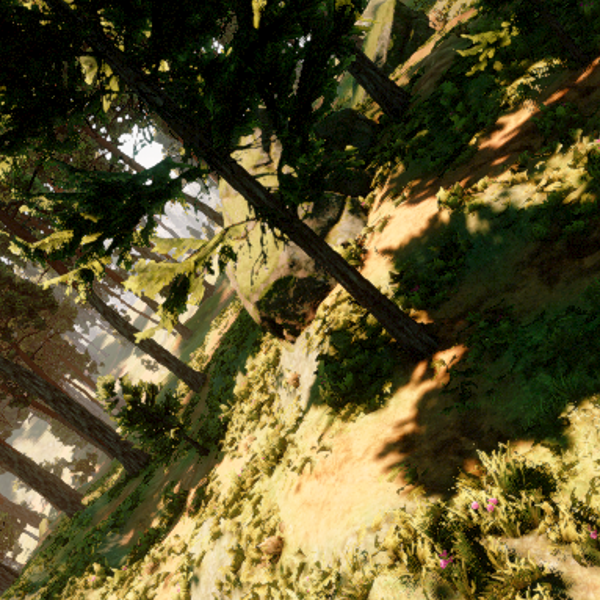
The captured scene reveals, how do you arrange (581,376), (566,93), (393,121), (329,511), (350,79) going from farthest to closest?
(350,79)
(393,121)
(566,93)
(329,511)
(581,376)

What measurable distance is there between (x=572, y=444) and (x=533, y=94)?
6560mm

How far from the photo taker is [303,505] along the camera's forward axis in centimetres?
633

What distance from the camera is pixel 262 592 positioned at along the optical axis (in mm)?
6141

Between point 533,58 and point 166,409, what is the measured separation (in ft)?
36.8

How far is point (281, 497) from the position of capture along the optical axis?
6.86 m

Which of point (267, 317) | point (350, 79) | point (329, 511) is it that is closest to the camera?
point (329, 511)

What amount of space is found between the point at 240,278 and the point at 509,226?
5.66 metres

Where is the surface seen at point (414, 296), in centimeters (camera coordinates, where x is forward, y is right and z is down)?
(742, 159, -3)

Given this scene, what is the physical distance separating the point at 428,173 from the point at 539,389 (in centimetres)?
563

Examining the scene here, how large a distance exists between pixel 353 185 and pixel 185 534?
8.84 metres

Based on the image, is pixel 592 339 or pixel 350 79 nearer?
pixel 592 339

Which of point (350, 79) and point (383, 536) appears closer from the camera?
point (383, 536)

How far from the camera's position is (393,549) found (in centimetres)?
398

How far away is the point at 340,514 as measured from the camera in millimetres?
5463

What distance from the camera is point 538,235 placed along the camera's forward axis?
671 cm

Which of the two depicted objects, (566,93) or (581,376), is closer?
(581,376)

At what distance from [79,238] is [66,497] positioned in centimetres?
2572

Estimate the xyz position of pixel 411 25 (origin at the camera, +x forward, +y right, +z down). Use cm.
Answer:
(2327, 478, -1214)

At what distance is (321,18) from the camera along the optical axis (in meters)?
4.98

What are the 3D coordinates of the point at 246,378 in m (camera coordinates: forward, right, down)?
(14.24, -1.59, 2.26)

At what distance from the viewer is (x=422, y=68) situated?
13.5 m

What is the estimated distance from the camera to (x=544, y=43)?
31.6 feet
